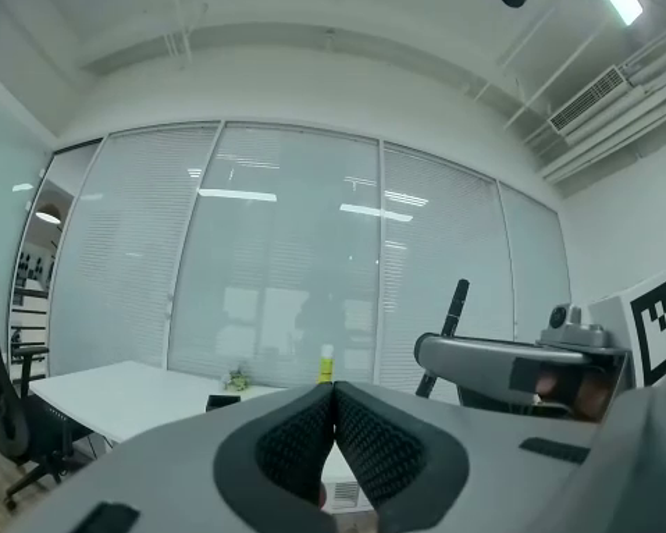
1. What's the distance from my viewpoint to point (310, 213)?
45.7 inches
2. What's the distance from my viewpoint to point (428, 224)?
50.5 inches
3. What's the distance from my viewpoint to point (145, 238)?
37.8 inches
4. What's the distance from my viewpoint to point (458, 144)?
60.5 inches
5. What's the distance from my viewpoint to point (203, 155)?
45.1 inches
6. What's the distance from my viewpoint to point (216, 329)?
36.7 inches
